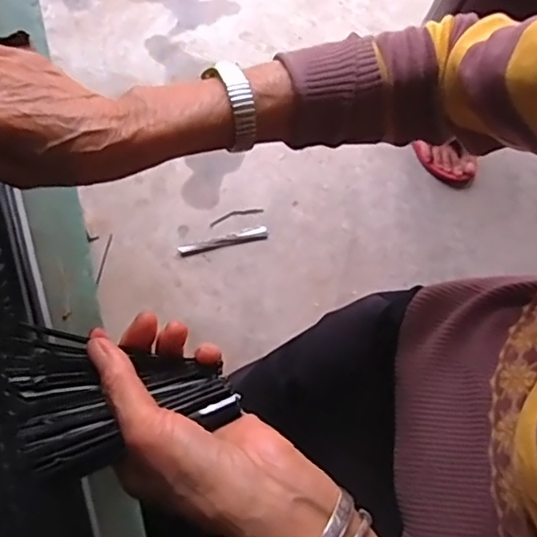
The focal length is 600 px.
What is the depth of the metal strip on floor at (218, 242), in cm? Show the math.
Edges: (177, 251), (268, 231)
Actual size ~ 17.7 cm
Size in pixels = sqrt((268 - 177)**2 + (251 - 231)**2) = 93 px
Depth = focal length * actual size / size in pixels = 600 * 17.7 / 93 = 114.2 cm
